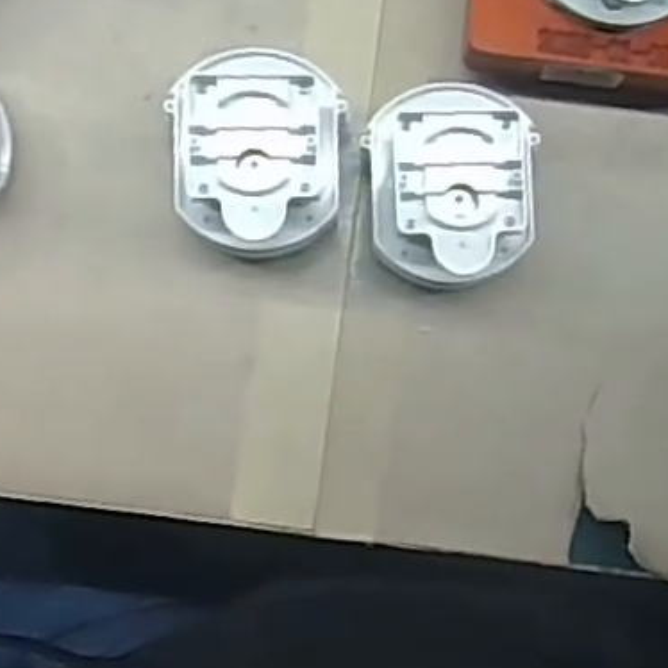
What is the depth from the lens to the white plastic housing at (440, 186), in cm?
39.5
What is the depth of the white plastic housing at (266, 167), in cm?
39.3
